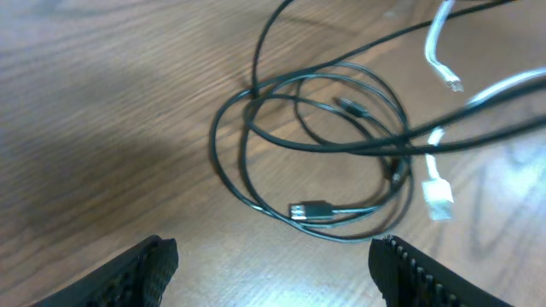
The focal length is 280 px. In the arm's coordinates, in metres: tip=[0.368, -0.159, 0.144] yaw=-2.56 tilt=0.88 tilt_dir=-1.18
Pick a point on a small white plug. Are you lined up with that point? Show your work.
Small white plug: at (438, 195)
Going straight down, the gripper lands at: (232, 262)
Offset right in the picture ≈ 0.222 m
Offset up in the picture ≈ 0.073 m
Picture right, in the arm's axes = (cos(yaw), sin(yaw)) = (cos(-2.56), sin(-2.56)) = (-0.836, -0.549)
Picture up, in the arm's axes = (-sin(yaw), cos(yaw)) = (0.549, -0.836)
Move = offset right × picture right + offset up × picture up = 0.222 × (-0.836, -0.549) + 0.073 × (0.549, -0.836) = (-0.146, -0.183) m
Target = tip + move = (0.368, -0.159) + (-0.146, -0.183) = (0.222, -0.342) m
Length of the move = √((-0.146)² + (-0.183)²) = 0.234 m
Lined up (within 0.02 m)? 0.234 ≥ 0.02, so no
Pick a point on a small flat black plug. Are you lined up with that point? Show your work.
Small flat black plug: at (311, 210)
Going straight down, the gripper lands at: (232, 262)
Offset right in the picture ≈ 0.071 m
Offset up in the picture ≈ 0.048 m
Picture right, in the arm's axes = (cos(yaw), sin(yaw)) = (cos(-2.56), sin(-2.56)) = (-0.836, -0.549)
Picture up, in the arm's axes = (-sin(yaw), cos(yaw)) = (0.549, -0.836)
Move = offset right × picture right + offset up × picture up = 0.071 × (-0.836, -0.549) + 0.048 × (0.549, -0.836) = (-0.033, -0.079) m
Target = tip + move = (0.368, -0.159) + (-0.033, -0.079) = (0.335, -0.238) m
Length of the move = √((-0.033)² + (-0.079)²) = 0.086 m
Lined up (within 0.02 m)? 0.086 ≥ 0.02, so no
